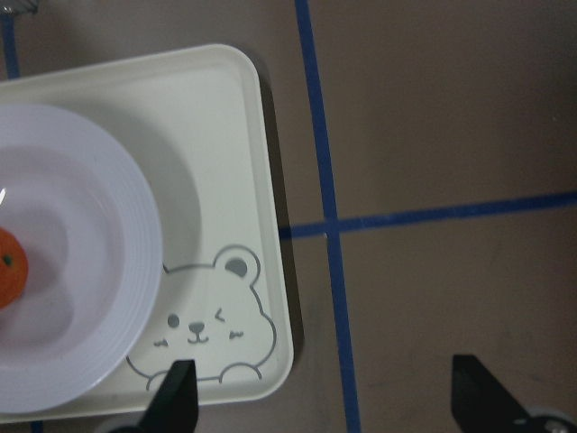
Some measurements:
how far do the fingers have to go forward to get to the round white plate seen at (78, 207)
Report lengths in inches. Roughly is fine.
7 inches along the approach axis.

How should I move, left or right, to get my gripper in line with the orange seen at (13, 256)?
Should be left.

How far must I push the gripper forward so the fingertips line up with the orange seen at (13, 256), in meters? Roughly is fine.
Still 0.16 meters.

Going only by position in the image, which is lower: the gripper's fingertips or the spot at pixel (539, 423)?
In the image, the spot at pixel (539, 423) appears lower than the gripper's fingertips.

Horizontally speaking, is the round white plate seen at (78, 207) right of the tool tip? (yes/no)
No

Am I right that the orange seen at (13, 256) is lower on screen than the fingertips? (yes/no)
No.

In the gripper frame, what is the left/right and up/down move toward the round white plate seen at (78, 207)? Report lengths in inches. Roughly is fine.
Go 7 inches left and 2 inches up.

